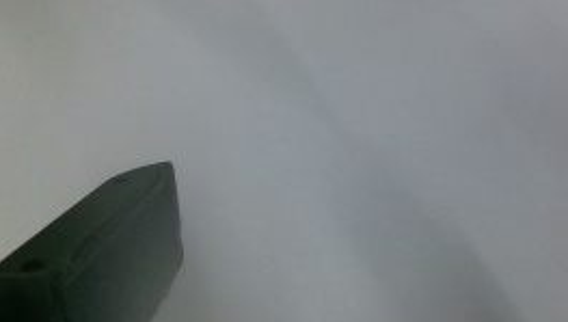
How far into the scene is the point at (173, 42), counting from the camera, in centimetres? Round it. 22 centimetres
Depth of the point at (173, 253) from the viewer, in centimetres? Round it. 9 centimetres
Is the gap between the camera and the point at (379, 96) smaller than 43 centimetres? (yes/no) yes
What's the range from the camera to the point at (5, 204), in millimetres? 196 millimetres
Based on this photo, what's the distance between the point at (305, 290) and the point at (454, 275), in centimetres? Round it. 5 centimetres
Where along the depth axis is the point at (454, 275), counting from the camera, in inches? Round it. 6 inches
